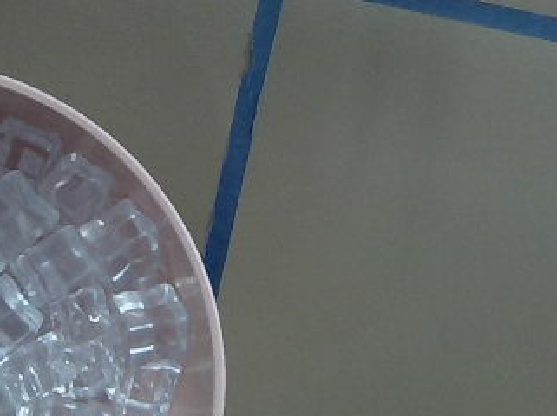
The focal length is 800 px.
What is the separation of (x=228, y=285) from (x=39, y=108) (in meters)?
0.129

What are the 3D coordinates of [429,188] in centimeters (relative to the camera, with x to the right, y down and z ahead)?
(6.4, -0.9, 35.7)

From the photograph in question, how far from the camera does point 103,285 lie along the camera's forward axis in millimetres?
287

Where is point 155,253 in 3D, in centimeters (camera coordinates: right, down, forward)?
(-4.5, 1.7, 29.0)

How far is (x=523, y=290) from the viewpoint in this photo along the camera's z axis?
1.202ft

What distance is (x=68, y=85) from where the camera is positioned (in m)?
0.330

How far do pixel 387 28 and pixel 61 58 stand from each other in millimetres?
139

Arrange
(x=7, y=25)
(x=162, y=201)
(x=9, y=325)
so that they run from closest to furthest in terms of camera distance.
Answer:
(x=162, y=201)
(x=9, y=325)
(x=7, y=25)

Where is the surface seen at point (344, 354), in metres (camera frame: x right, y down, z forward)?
(0.028, 0.064, 0.357)

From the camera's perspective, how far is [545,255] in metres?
0.367

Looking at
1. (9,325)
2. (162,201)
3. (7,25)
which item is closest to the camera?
(162,201)

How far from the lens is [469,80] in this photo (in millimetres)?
355

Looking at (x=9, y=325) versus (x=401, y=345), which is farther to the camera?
(x=401, y=345)

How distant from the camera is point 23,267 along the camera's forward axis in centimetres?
27.9

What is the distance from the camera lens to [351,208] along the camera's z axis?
35.2 centimetres

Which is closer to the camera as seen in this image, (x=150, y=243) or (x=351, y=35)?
(x=150, y=243)

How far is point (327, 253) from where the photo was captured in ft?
1.156

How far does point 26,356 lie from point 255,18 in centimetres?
16.7

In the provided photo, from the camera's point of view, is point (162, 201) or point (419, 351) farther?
point (419, 351)

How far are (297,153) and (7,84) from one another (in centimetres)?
14.3

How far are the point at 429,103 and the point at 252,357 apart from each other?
0.438 ft

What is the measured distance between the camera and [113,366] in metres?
0.291

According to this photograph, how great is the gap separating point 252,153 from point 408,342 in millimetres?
107
